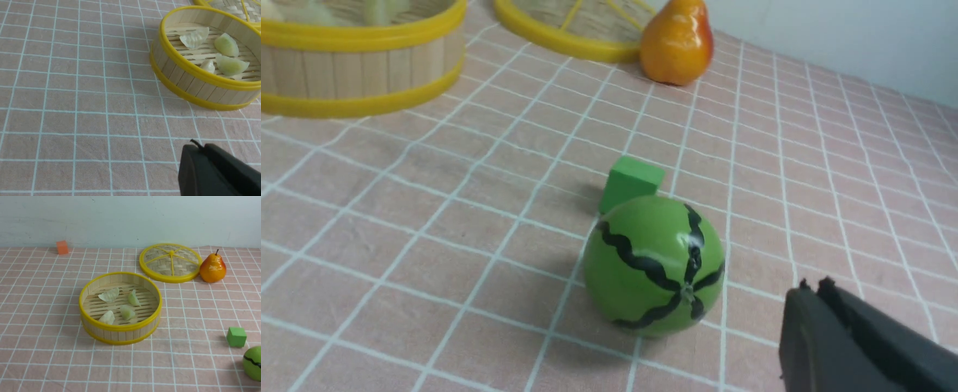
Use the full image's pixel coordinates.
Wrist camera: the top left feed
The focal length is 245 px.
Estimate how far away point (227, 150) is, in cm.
36.9
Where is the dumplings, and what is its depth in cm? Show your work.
Position in the image: (226, 45)
Edges: (218, 37), (237, 56)
Span in the image = sqrt((237 - 218)**2 + (56 - 37)**2) = 27 px
Real span ~ 5.2 cm
Distance from the camera = focal length * real span / span in the image = 245 * 5.2 / 27 = 47.2 cm
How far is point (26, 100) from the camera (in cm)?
37.0
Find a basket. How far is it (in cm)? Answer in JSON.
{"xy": [201, 74], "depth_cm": 37.4}
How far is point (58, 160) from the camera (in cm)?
32.0
